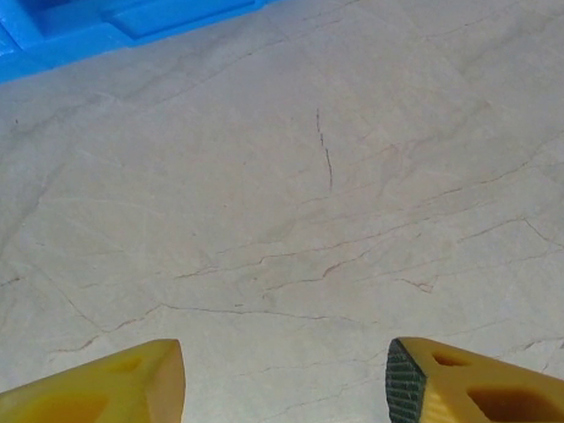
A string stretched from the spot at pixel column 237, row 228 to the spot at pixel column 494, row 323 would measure fifteen centimetres.
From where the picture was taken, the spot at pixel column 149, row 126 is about twenty-seven centimetres away.
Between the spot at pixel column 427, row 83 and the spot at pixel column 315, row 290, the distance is thirteen centimetres.
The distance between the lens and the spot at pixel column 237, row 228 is twenty-seven centimetres.
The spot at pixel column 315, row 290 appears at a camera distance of twenty-six centimetres.
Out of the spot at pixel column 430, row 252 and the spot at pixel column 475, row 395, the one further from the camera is the spot at pixel column 430, row 252.
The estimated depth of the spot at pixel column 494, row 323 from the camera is twenty-six centimetres.
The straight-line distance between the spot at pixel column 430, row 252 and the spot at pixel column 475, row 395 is twenty centimetres.
